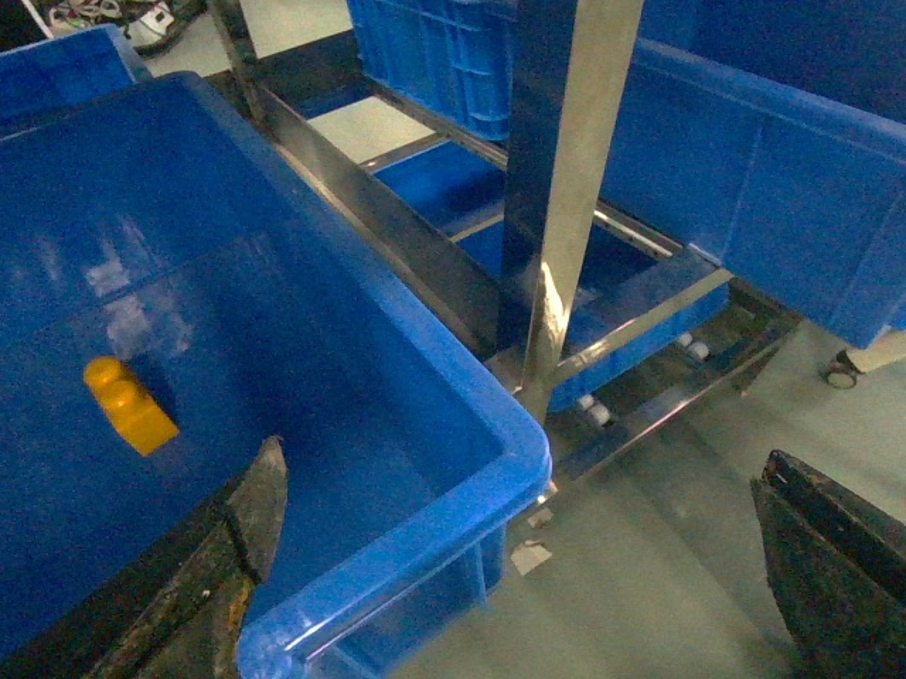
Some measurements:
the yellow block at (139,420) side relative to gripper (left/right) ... left
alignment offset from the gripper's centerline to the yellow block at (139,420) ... left 24.2 cm, then down 18.2 cm
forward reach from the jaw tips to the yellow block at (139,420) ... 25.7 cm
